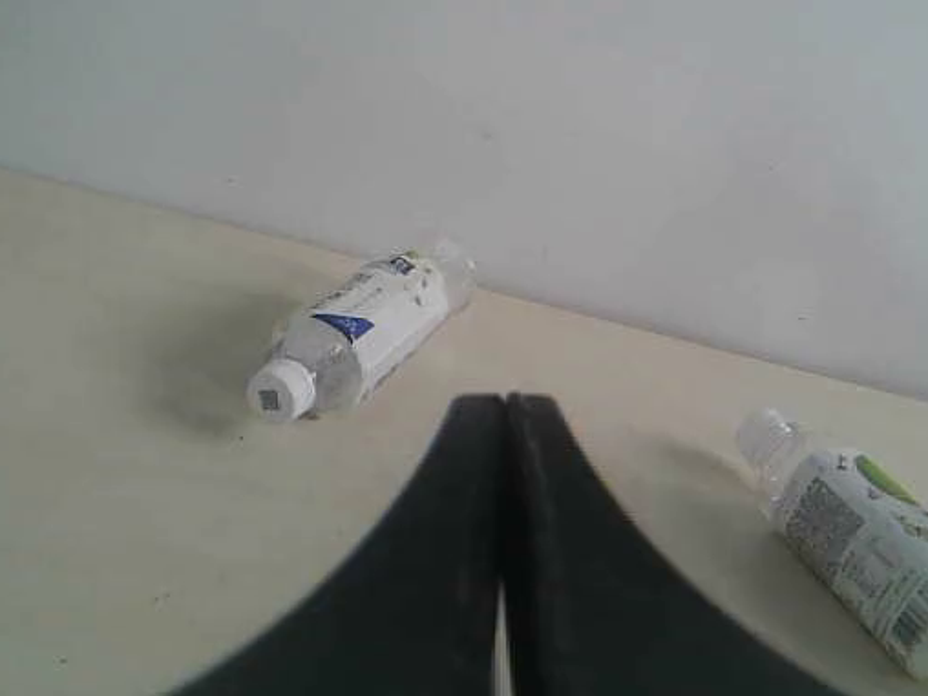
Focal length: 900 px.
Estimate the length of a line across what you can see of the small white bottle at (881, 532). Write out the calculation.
True span ≈ 6.8 cm
Edge pixels: (829, 585), (914, 500)
Apparent span = sqrt((914 - 829)^2 + (585 - 500)^2) = 120 px
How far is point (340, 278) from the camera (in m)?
0.663
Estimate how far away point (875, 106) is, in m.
0.707
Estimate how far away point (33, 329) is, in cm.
48.7
